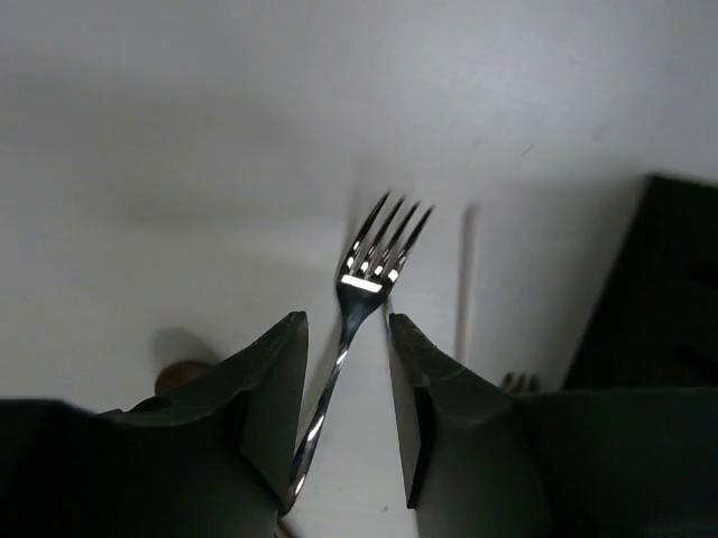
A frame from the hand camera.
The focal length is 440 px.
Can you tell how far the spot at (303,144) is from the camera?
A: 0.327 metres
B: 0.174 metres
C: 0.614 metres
B
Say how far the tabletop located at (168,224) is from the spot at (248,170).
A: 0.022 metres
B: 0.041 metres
B
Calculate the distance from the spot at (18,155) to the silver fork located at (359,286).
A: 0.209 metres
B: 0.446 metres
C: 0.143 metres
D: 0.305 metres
C
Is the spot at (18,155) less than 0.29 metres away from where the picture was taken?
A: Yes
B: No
A
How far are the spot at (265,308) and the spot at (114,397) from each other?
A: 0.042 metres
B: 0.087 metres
B
